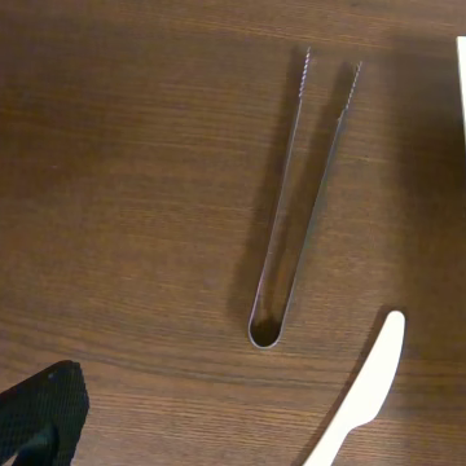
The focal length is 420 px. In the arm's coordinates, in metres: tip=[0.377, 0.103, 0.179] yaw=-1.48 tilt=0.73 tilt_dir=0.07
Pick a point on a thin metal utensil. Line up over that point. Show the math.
Thin metal utensil: pixel (264, 338)
Going straight down, the gripper lands at: (278, 362)
Error right in the picture ≈ -0.010 m
Error up in the picture ≈ 0.016 m
Picture right, in the arm's axes = (cos(yaw), sin(yaw)) = (cos(-1.48), sin(-1.48)) = (0.091, -0.996)
Picture up, in the arm's axes = (-sin(yaw), cos(yaw)) = (0.996, 0.091)
Move = error right · picture right + error up · picture up = -0.010 · (0.091, -0.996) + 0.016 · (0.996, 0.091) = (0.015, 0.011) m
New position = tip + move = (0.377, 0.103) + (0.015, 0.011) = (0.392, 0.114) m
Distance to move = √(0.015² + 0.011²) = 0.019 m
Lined up before moving (within 0.02 m)? 0.019 < 0.02, so yes
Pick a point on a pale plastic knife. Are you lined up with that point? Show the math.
Pale plastic knife: pixel (361, 403)
Going straight down, the gripper lands at: (278, 362)
Error right in the picture ≈ 0.054 m
Error up in the picture ≈ -0.024 m
Picture right, in the arm's axes = (cos(yaw), sin(yaw)) = (cos(-1.48), sin(-1.48)) = (0.091, -0.996)
Picture up, in the arm's axes = (-sin(yaw), cos(yaw)) = (0.996, 0.091)
Move = error right · picture right + error up · picture up = 0.054 · (0.091, -0.996) + (-0.024) · (0.996, 0.091) = (-0.019, -0.056) m
New position = tip + move = (0.377, 0.103) + (-0.019, -0.056) = (0.358, 0.047) m
Distance to move = √((-0.019)² + (-0.056)²) = 0.059 m
Lined up (within 0.02 m)? 0.059 ≥ 0.02, so no
